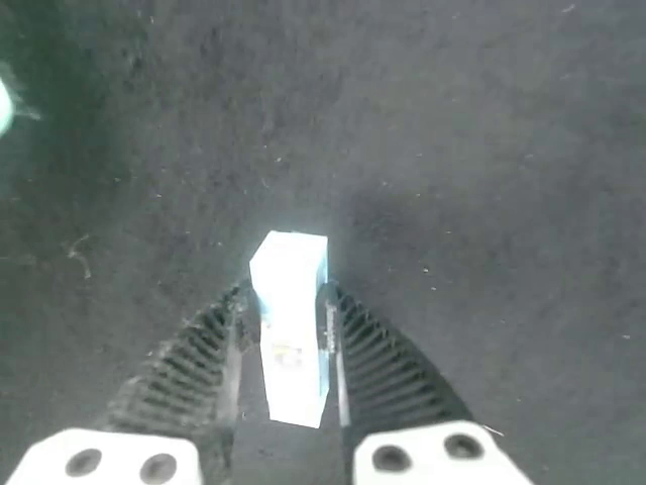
What is the Euclidean distance between the spot at pixel (x=287, y=19) and the spot at pixel (x=26, y=66)? I need it in millimeters. approx. 84 millimetres
Estimate the camera's range to the spot at pixel (x=186, y=236). I need it in millimeters. approx. 162 millimetres
What's the camera depth reading for the spot at pixel (x=266, y=26)? I need it in millimeters. approx. 144 millimetres
Depth estimate for the spot at pixel (x=362, y=314), please. I need it in millimeters. approx. 117 millimetres
Find the depth of the spot at pixel (x=401, y=22). I need it in millimeters. approx. 144 millimetres
Depth to the spot at pixel (x=26, y=66), please. I need it in millimeters. approx. 145 millimetres
